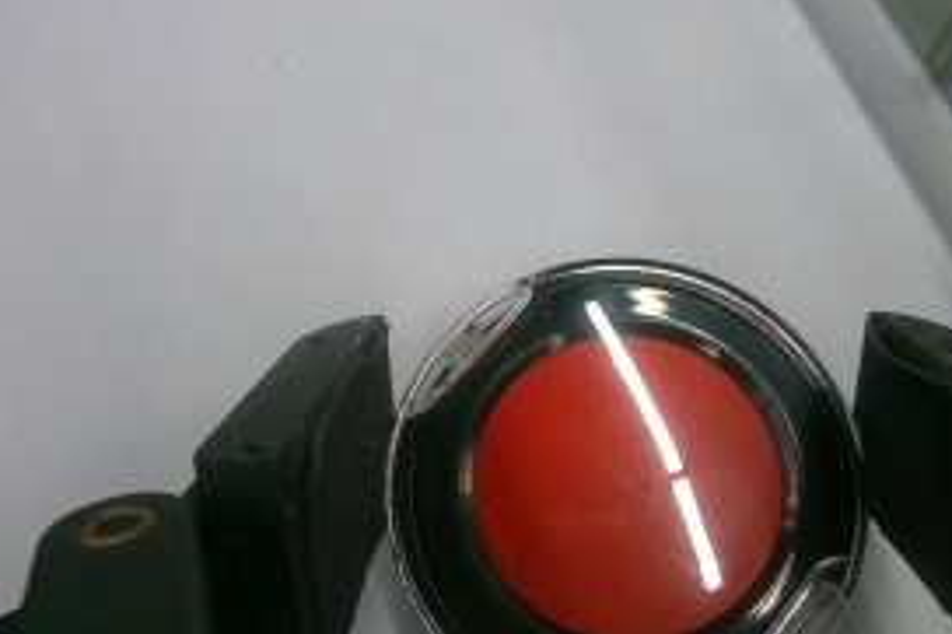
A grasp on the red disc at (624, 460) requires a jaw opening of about 3.6 cm.
